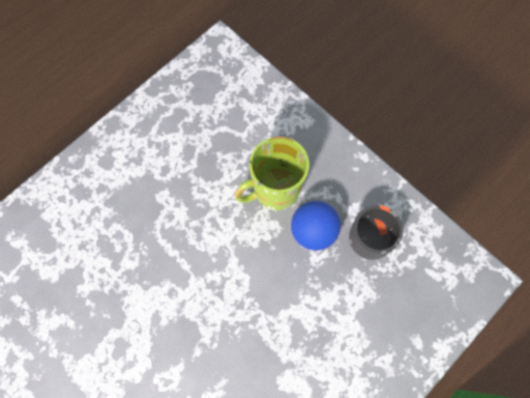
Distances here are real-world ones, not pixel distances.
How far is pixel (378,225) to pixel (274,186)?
15.5 cm.

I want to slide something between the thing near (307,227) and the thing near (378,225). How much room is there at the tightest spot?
1.5 cm.

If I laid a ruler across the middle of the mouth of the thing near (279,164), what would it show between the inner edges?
6.9 cm.

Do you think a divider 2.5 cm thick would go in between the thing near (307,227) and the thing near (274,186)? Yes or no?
No.

